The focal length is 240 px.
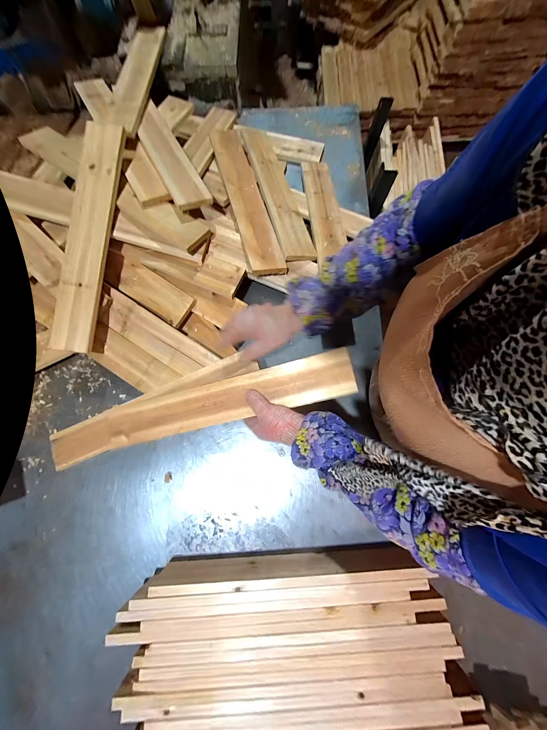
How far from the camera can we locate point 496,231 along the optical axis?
0.178 meters

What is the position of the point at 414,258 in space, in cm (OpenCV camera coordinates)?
(19.7, -14.9, 33.8)

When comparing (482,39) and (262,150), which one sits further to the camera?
(482,39)

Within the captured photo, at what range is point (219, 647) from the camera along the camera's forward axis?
1.244 feet

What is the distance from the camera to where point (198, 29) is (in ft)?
2.356

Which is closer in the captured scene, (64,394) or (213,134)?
(64,394)

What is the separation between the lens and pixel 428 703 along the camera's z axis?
36.2 centimetres

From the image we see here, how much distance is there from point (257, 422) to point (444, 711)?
19.85 inches

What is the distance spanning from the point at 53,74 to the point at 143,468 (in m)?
1.397

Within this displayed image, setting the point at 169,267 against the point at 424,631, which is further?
the point at 169,267

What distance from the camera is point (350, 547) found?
0.483 metres

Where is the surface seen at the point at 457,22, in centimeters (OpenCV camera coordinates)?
(73.7, -137.3, 97.2)

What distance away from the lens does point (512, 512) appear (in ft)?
0.493

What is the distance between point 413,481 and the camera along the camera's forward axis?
225mm

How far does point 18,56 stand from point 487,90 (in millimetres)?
1980

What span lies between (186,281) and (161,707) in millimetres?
726

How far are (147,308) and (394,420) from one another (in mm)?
548

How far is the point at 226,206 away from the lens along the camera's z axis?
0.632 metres

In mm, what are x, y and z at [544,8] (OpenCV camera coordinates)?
(1040, -1370, 930)

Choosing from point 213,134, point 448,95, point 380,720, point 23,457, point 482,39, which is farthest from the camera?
point 448,95

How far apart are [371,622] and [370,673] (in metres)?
0.065

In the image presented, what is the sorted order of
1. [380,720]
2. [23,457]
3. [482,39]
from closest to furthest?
1. [380,720]
2. [23,457]
3. [482,39]

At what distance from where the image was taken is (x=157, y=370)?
543mm
